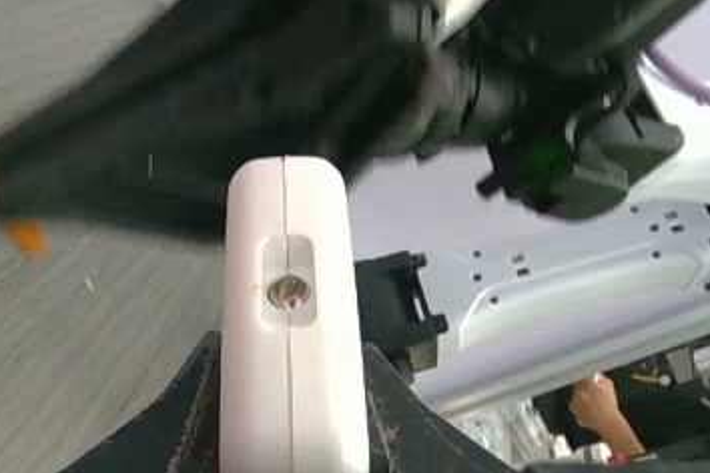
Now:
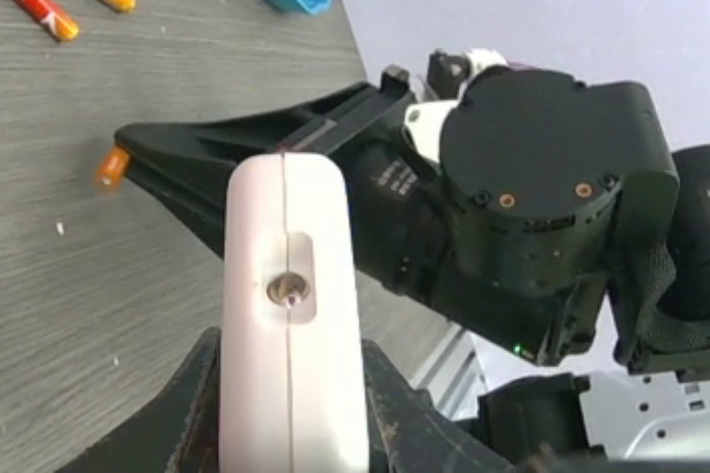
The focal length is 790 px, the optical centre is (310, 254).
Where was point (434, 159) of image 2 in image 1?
hidden
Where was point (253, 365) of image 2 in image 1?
moved
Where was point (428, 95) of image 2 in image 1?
hidden
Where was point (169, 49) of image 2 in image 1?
out of view
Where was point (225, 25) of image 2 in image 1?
out of view
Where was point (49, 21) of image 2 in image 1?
out of view
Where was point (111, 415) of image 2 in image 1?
out of view
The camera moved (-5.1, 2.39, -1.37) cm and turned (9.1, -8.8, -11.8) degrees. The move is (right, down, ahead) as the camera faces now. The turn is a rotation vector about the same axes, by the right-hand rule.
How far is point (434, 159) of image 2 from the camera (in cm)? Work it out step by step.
Match in image 1: hidden, so can't triangulate
Estimated depth ≈ 32.7 cm
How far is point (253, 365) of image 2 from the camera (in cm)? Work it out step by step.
Match in image 1: it moved, so can't triangulate
Estimated depth ≈ 8.7 cm
